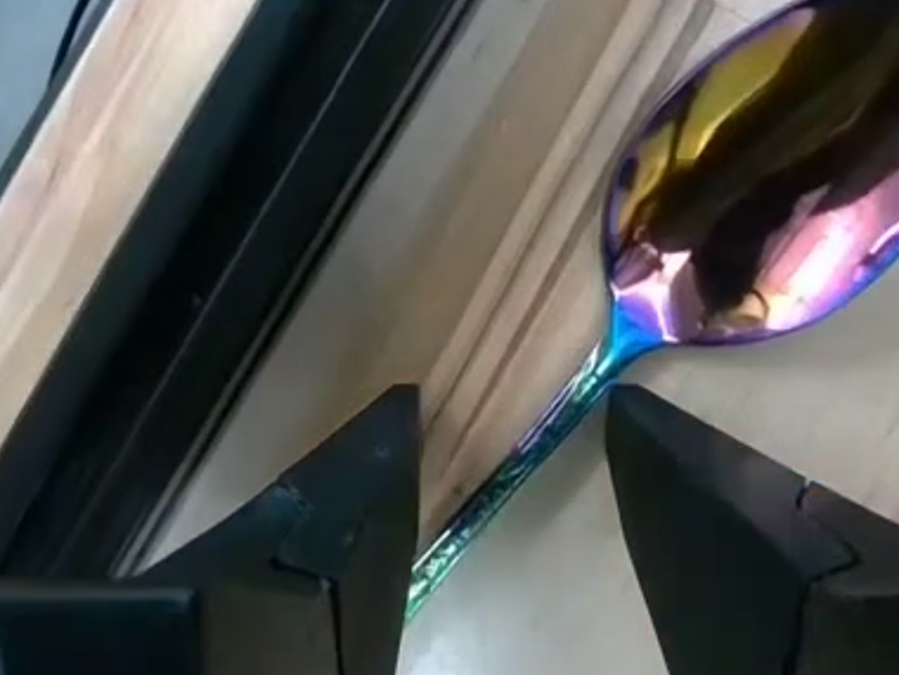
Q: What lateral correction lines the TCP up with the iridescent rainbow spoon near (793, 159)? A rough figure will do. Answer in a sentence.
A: I need to move sideways to line up with the iridescent rainbow spoon near (793, 159), and the move is 3 centimetres to the right.
